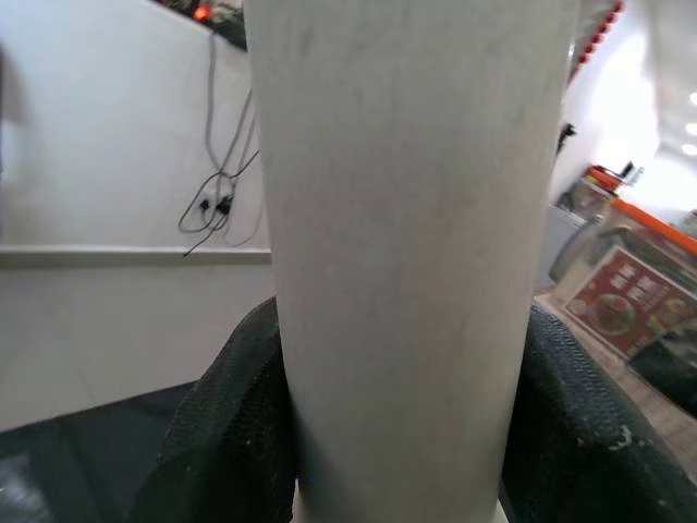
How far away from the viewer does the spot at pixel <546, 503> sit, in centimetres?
About 6.1 centimetres
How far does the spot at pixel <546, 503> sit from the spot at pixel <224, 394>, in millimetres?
About 47 millimetres
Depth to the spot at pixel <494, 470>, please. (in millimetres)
About 68 millimetres
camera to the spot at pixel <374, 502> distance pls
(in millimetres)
About 65 millimetres
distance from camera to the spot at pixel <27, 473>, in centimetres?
About 24.8 centimetres
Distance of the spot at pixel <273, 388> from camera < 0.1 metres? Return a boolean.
True
